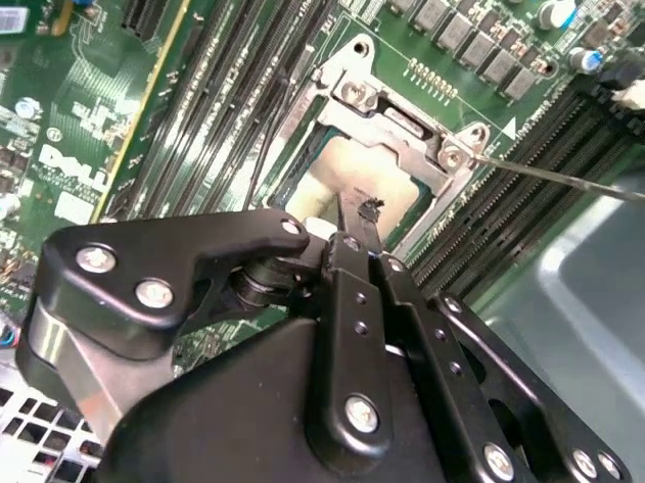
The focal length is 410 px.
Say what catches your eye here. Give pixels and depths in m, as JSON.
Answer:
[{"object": "cover", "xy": [414, 159], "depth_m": 0.153}, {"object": "silver-grey cpu", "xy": [336, 175], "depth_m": 0.156}]

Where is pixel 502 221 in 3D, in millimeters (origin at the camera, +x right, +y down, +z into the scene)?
(78, -9, 176)

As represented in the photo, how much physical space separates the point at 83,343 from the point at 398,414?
5.6 cm

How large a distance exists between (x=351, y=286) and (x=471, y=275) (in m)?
0.112

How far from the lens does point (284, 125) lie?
0.152 metres

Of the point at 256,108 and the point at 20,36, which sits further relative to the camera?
the point at 256,108

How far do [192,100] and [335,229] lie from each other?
0.229 feet

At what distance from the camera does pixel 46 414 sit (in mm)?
229

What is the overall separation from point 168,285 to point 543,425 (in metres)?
0.084

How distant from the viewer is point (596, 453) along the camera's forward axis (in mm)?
85

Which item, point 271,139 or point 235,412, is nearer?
point 235,412

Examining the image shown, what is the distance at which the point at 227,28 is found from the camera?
135mm

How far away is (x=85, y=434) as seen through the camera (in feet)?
0.765

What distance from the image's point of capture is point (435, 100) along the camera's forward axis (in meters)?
0.150

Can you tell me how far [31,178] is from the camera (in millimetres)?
161

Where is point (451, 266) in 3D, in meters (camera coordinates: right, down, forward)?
(0.059, 0.011, 0.185)

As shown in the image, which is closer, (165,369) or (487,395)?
(165,369)

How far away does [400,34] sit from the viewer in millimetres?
139
